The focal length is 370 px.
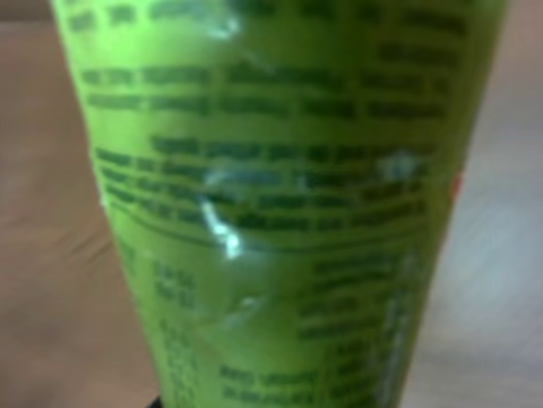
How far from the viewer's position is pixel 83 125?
0.418 m

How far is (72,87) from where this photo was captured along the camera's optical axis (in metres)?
0.439

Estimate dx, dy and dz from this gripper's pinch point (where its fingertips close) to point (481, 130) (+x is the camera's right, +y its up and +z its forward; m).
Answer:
(0.154, 0.088, 0.172)

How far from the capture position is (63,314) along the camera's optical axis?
0.371m

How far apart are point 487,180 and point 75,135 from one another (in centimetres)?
41.6

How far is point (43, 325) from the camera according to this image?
0.377 m

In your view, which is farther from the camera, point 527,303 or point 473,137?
point 473,137

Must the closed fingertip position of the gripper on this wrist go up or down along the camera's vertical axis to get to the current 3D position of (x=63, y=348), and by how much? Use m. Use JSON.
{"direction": "down", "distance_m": 0.109}

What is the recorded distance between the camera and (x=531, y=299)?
0.235 meters

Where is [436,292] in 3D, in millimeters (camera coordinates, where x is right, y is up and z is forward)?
(115, -62, 255)

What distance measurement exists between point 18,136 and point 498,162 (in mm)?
521

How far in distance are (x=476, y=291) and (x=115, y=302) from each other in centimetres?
30.8

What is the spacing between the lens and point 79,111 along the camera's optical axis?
0.425 metres

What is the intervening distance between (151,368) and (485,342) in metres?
0.266

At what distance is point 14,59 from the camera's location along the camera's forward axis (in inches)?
19.50

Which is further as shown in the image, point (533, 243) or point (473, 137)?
point (473, 137)

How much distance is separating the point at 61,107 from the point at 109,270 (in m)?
0.218

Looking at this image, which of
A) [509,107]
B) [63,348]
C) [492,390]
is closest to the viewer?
[492,390]

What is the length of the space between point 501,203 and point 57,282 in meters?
0.414

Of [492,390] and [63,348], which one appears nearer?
[492,390]

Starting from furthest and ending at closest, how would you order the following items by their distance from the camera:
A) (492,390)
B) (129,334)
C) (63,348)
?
(63,348), (129,334), (492,390)

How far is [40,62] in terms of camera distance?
1.549 feet

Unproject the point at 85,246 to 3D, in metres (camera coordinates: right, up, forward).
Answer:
(-0.193, -0.044, 0.379)

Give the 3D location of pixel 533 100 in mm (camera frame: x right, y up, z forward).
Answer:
(186, 74, 258)

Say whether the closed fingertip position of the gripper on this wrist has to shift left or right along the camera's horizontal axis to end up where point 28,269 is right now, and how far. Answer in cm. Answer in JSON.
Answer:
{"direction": "left", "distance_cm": 26.8}

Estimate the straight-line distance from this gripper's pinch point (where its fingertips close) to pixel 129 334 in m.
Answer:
0.289

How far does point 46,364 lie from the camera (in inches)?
14.36
